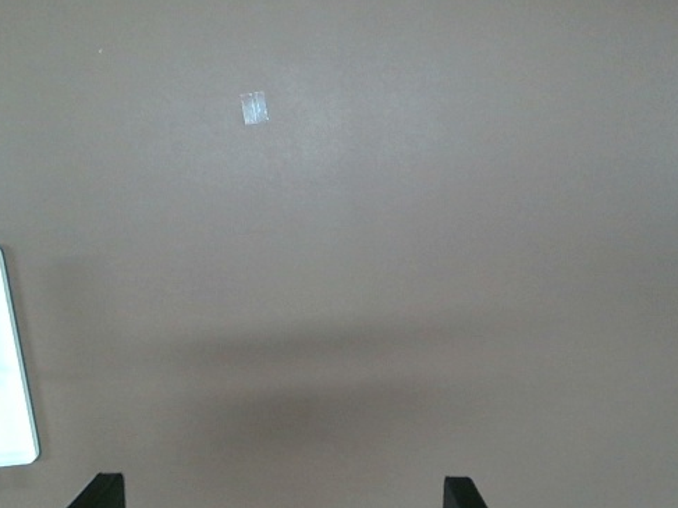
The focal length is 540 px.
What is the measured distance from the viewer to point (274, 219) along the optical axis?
22.15 inches

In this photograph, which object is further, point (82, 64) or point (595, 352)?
point (595, 352)

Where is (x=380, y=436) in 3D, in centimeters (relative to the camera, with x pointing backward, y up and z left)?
(-58.7, -20.1, -4.6)

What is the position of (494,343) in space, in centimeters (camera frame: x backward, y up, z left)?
(-58.4, -9.7, -16.8)

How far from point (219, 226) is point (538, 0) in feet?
1.290

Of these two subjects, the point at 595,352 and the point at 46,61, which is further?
the point at 595,352

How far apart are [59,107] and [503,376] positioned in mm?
544

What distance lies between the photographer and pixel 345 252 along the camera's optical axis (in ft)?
1.866

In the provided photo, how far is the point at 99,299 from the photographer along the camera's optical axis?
22.10 inches

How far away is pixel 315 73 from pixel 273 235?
170 mm

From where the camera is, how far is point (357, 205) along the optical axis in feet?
1.855

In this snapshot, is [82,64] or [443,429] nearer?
[82,64]

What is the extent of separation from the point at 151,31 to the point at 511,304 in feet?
1.525

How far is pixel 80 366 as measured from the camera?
566 mm

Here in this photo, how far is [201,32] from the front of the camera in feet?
1.783

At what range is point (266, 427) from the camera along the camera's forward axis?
58.1cm

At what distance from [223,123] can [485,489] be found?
49.0 centimetres

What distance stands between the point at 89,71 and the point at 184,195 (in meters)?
0.154

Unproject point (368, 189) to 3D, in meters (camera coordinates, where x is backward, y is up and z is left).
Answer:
(-0.564, 0.066, -0.030)

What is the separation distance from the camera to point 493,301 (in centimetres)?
58.0

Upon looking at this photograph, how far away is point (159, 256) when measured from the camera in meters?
0.560
